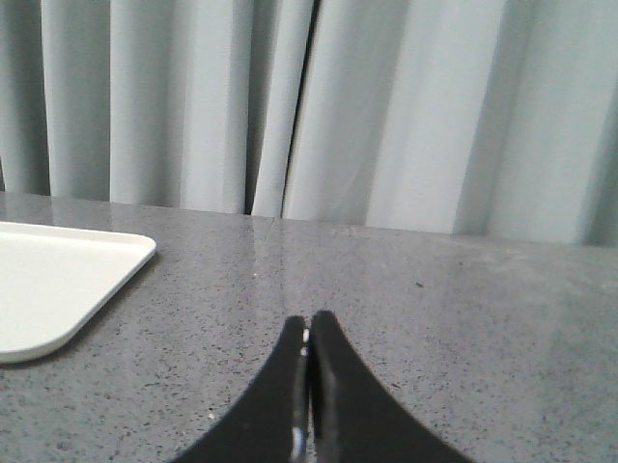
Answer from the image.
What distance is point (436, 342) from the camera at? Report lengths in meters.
0.364 m

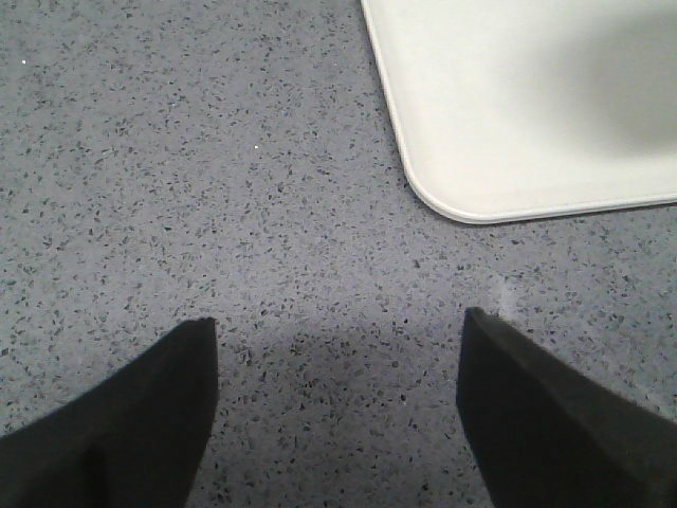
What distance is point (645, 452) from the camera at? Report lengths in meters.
0.061 m

